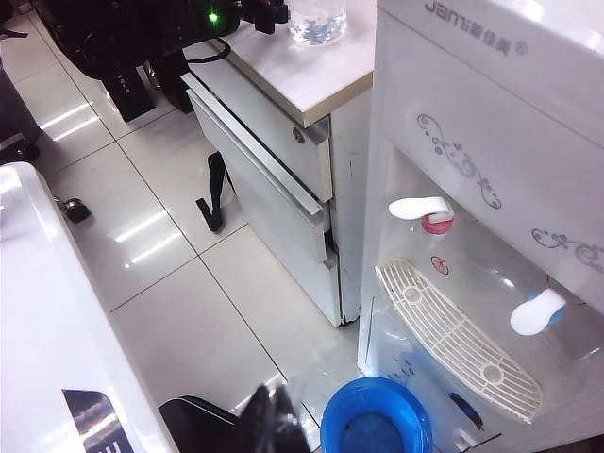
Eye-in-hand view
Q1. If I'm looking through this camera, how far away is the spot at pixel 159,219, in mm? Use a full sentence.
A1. The distance from the camera to the spot at pixel 159,219 is 1419 millimeters.

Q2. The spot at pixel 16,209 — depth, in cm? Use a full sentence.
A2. Along the camera's viewing axis, the spot at pixel 16,209 is 42.2 centimeters out.

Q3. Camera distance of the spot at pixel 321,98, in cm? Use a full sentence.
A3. In camera coordinates, the spot at pixel 321,98 has a depth of 48.0 centimeters.

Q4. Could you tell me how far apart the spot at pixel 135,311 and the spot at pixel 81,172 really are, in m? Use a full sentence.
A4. The distance of the spot at pixel 135,311 from the spot at pixel 81,172 is about 0.634 meters.

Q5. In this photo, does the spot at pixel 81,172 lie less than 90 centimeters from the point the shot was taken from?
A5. no

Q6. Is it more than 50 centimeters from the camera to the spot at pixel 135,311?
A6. yes

